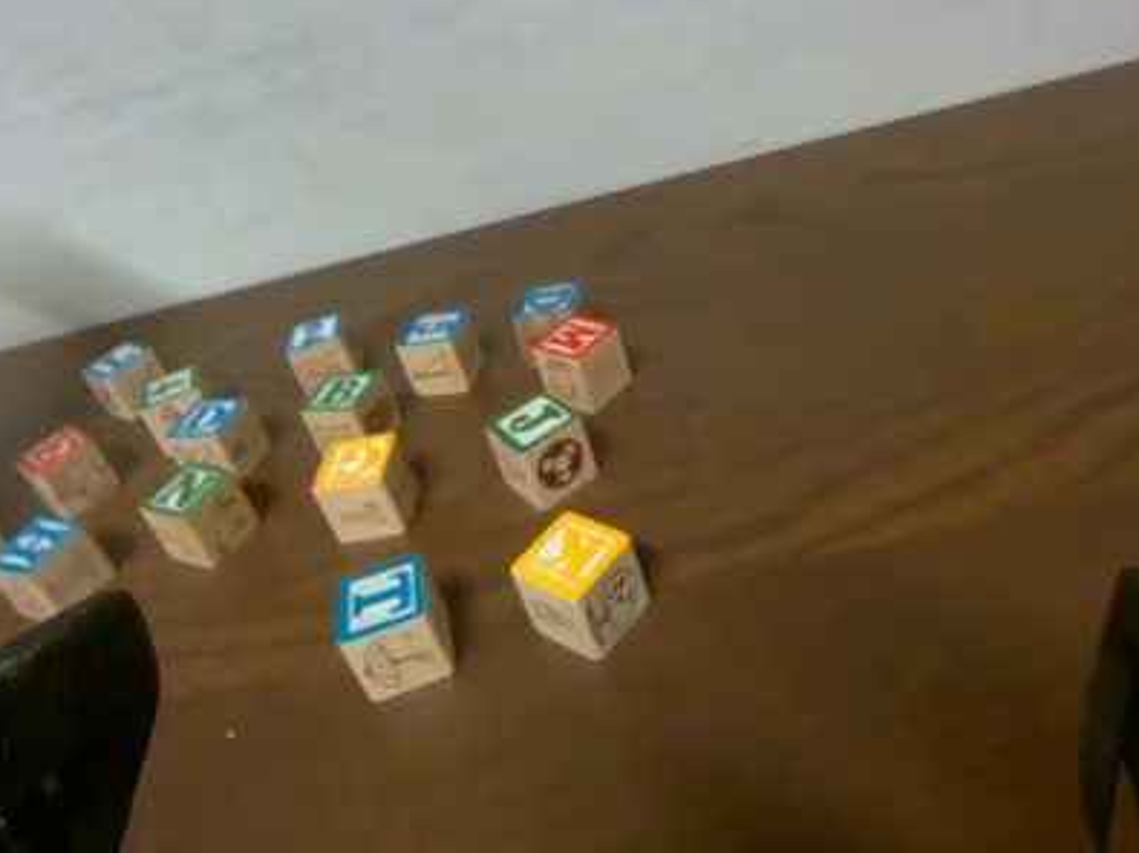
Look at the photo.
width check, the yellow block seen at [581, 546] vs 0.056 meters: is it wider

nope

